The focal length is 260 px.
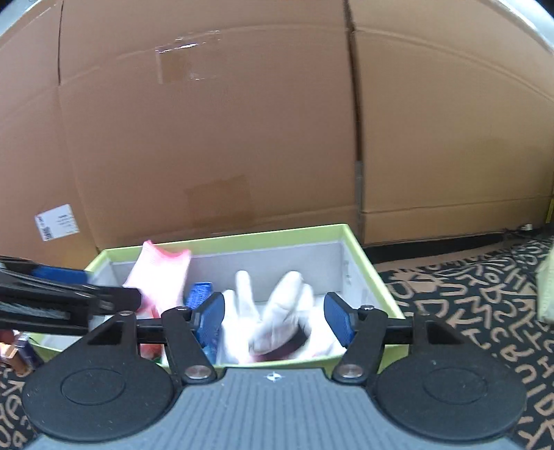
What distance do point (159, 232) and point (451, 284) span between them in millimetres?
360

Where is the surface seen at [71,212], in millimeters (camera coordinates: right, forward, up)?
(-258, 250, 29)

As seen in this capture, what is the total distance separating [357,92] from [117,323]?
0.288 meters

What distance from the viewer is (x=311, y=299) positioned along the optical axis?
0.888 ft

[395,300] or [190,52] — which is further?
[395,300]

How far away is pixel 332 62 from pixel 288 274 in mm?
234

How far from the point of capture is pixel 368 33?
0.206 meters

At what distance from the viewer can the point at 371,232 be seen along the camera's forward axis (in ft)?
1.010

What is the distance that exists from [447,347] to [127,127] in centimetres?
30.4

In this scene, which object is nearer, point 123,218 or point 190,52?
point 190,52

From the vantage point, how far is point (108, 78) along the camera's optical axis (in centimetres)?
19.5

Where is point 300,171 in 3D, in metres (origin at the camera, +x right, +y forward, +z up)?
(0.027, 0.272, 0.069)

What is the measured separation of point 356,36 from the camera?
20.8 cm

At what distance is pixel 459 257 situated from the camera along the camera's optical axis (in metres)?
0.321

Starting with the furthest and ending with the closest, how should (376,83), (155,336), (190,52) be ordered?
1. (376,83)
2. (190,52)
3. (155,336)

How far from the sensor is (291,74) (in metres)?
0.226

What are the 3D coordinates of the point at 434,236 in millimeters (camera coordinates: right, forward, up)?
(229, 322, -2)

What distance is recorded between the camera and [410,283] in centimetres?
28.5

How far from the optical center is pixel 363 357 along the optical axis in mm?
61

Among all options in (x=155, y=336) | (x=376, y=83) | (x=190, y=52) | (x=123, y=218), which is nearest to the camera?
(x=155, y=336)

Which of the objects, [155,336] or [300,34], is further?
[300,34]

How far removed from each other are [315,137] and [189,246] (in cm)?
17.5

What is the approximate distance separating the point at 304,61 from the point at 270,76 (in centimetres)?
3.9
